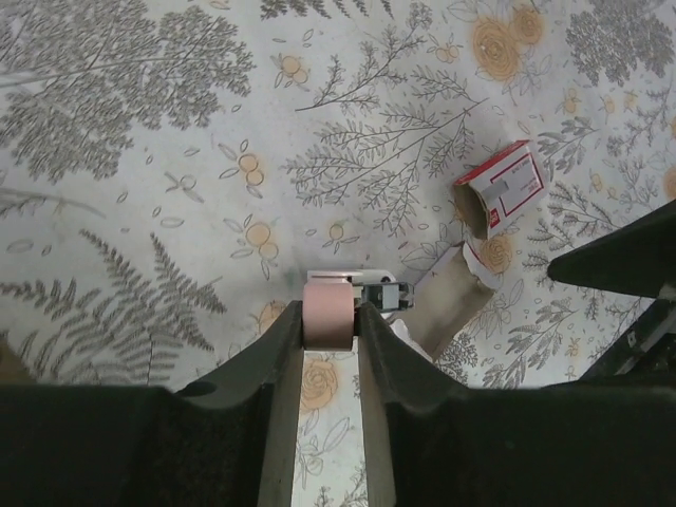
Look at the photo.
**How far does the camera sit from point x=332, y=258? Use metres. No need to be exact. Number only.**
0.22

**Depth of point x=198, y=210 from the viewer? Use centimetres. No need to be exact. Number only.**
20

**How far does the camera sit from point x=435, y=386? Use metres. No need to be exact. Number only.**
0.08

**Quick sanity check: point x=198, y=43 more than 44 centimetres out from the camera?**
nope

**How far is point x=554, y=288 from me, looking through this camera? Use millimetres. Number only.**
289

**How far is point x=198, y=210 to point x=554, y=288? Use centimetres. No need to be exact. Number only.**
24

